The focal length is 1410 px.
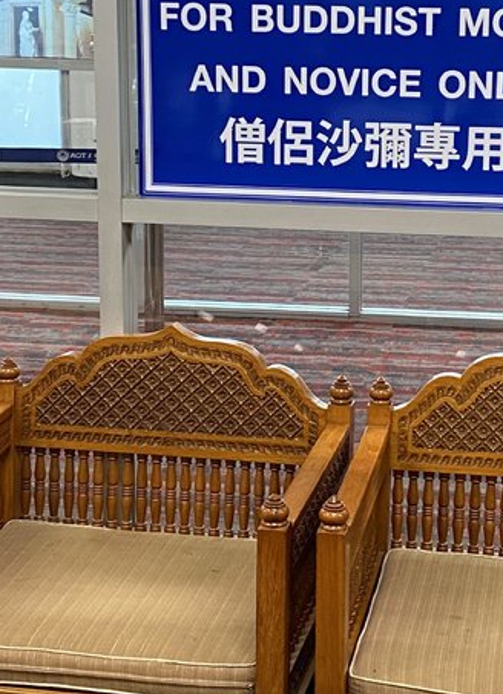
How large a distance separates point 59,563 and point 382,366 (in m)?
0.96

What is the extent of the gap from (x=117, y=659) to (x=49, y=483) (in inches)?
28.7

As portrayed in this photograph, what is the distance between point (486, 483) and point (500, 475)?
0.04m

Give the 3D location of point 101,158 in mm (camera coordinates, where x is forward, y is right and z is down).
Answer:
(3216, -338, -427)

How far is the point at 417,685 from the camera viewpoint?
2.45m

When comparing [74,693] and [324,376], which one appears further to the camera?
[324,376]

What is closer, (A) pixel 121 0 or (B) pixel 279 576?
(B) pixel 279 576

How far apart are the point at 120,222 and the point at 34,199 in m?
0.21

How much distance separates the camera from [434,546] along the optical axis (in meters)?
3.05

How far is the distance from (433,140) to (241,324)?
0.69 meters

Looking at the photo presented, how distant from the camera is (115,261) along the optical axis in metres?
3.26

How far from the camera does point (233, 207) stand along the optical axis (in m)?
3.16

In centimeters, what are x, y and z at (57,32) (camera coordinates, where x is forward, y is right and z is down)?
(324, -44, -72)

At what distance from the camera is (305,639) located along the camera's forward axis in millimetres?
2676

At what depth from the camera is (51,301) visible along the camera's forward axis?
344 cm

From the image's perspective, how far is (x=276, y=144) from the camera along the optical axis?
3125 millimetres

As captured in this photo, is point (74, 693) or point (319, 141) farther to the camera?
point (319, 141)

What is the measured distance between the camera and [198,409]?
310 cm

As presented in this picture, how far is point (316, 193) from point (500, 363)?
22.0 inches

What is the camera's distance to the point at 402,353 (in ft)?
11.2

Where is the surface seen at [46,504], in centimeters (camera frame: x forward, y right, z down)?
(322, -46, 35)
